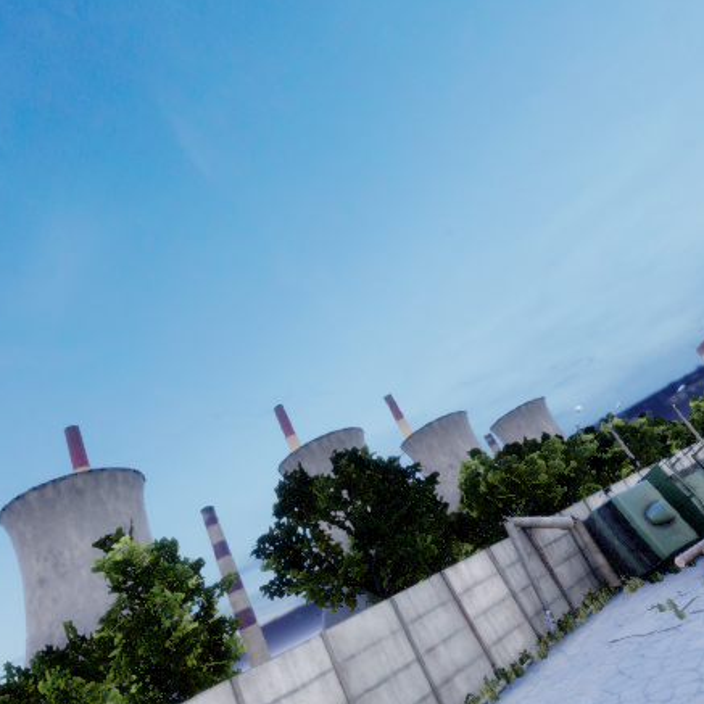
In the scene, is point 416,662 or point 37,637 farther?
point 37,637

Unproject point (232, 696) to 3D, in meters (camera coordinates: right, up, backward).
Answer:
(-2.88, -8.38, -11.81)

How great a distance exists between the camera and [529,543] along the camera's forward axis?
71.4ft

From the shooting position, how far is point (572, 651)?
1566 centimetres

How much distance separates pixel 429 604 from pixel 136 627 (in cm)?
930

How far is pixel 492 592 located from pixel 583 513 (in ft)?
29.8

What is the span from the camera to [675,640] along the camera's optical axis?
12.3m

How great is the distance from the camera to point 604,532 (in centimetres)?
2138

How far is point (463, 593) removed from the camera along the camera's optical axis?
711 inches

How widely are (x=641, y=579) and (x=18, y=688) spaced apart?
74.5 ft

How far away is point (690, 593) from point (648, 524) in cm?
473

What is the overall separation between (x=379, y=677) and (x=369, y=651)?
70 cm

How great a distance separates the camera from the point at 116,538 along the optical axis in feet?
48.0

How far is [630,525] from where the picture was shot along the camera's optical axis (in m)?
21.9

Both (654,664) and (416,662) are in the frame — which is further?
(416,662)

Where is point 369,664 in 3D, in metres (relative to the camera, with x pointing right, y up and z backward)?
(0.49, -9.07, -14.28)

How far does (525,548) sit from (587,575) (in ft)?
11.9

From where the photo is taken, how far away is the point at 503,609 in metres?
18.6

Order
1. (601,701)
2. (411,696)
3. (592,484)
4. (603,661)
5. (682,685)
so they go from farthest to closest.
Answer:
(592,484) → (411,696) → (603,661) → (601,701) → (682,685)

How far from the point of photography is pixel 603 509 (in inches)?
851

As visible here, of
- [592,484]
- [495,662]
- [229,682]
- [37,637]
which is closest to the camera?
[229,682]

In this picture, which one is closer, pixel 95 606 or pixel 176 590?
pixel 176 590

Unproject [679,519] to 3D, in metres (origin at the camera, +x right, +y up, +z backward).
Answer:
(12.82, -6.73, -20.33)
